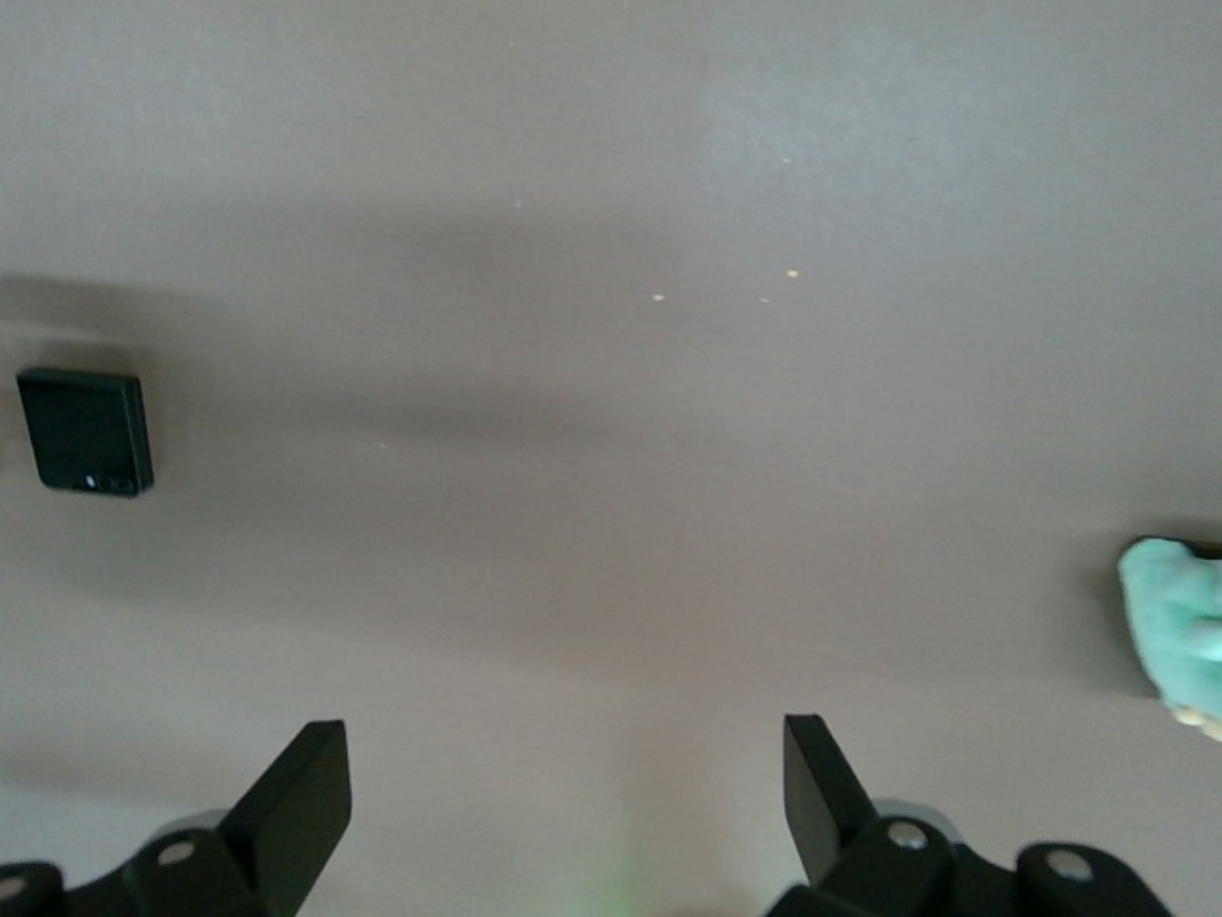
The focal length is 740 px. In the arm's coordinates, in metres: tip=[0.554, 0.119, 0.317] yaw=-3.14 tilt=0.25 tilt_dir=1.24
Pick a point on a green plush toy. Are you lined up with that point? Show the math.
Green plush toy: at (1175, 631)
Going straight down, the gripper lands at: (635, 379)
Gap right in the image ≈ 0.325 m
Gap up in the image ≈ -0.134 m
Image right, in the arm's axes = (cos(yaw), sin(yaw)) = (cos(-3.14), sin(-3.14)) = (-1.000, -0.002)
Image up, in the arm's axes = (-sin(yaw), cos(yaw)) = (0.002, -1.000)
Move = gap right · image right + gap up · image up = 0.325 · (-1.000, -0.002) + (-0.134) · (0.002, -1.000) = (-0.325, 0.133) m
New position = tip + move = (0.554, 0.119) + (-0.325, 0.133) = (0.229, 0.252) m
Distance to move = √((-0.325)² + 0.133²) = 0.351 m
Lined up (within 0.02 m)? 0.351 ≥ 0.02, so no
